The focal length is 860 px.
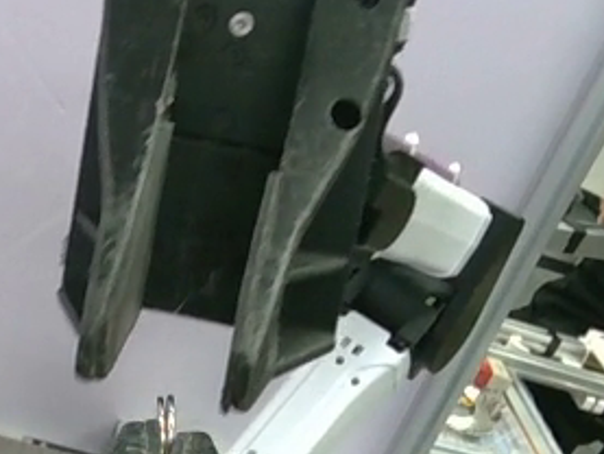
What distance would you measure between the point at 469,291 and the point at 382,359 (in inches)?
2.85

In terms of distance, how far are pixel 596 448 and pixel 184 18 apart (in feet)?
6.02

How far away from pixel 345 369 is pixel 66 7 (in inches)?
14.52

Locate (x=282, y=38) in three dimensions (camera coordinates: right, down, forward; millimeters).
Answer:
(-6, -48, 231)

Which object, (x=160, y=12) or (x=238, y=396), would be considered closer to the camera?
(x=238, y=396)

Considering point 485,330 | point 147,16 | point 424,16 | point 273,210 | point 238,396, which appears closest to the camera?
point 238,396

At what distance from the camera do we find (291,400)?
0.57m

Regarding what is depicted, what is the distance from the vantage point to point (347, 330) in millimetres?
593

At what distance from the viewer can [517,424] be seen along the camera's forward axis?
1.18 m

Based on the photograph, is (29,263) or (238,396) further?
(29,263)

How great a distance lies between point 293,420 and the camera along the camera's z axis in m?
0.57

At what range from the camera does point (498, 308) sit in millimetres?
829

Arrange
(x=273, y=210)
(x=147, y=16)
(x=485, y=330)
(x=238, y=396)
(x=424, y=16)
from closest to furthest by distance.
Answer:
(x=238, y=396)
(x=273, y=210)
(x=147, y=16)
(x=424, y=16)
(x=485, y=330)

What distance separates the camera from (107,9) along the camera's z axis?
0.714ft

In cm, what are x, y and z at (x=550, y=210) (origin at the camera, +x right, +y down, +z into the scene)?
(21.5, -1.1, 80.1)

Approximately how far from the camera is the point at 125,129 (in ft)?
0.66

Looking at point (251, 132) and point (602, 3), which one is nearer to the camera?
point (251, 132)

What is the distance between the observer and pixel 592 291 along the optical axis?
150.9 cm

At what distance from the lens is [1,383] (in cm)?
81.6

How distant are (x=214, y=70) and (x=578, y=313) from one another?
136.8 centimetres

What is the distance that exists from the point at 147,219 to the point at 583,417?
136.1 cm

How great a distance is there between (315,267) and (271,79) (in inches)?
1.98

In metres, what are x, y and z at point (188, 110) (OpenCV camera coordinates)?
(-0.030, -0.031, 0.231)
